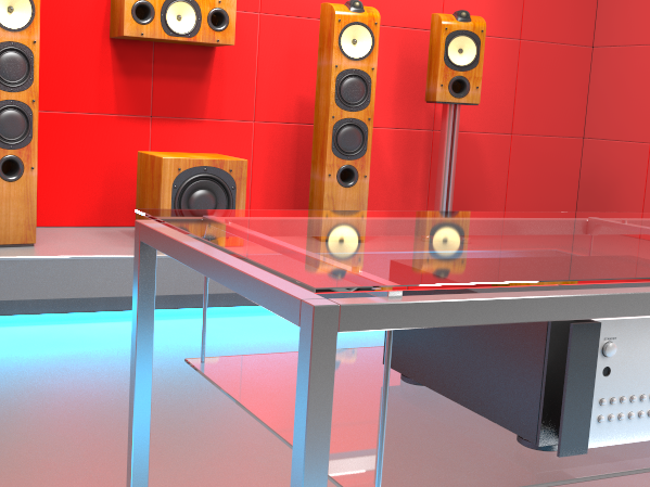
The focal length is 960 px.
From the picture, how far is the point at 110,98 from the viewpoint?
166 inches

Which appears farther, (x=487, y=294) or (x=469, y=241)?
(x=469, y=241)

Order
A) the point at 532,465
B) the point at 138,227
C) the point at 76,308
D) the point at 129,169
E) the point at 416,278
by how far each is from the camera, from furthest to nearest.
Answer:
the point at 129,169
the point at 76,308
the point at 138,227
the point at 532,465
the point at 416,278

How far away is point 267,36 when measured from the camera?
449 cm

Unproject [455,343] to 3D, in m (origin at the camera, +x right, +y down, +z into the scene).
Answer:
(0.16, 0.12, 1.17)

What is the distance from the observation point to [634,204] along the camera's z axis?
510 cm

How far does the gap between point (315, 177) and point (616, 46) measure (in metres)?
1.99

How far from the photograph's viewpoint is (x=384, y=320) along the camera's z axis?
0.84 meters

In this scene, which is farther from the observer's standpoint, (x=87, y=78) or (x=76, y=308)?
(x=87, y=78)

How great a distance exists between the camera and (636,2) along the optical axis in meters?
5.08

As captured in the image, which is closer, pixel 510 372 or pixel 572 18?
pixel 510 372

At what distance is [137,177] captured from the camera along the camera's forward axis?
4035mm

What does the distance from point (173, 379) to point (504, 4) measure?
3.06 metres

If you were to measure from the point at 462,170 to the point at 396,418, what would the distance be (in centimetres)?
406

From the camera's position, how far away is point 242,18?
14.5 feet

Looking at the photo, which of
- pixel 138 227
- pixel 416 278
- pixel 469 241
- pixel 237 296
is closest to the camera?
pixel 416 278

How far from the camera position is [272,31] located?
4503 mm

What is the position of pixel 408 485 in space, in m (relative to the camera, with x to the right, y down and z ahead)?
(0.08, 0.24, 0.94)

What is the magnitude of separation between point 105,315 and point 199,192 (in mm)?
605

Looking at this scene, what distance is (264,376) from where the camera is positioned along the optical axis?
1281 mm

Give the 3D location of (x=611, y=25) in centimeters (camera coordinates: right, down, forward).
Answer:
(154, -117, 524)

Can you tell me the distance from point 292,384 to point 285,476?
39.5 inches

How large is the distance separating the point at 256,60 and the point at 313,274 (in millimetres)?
3739
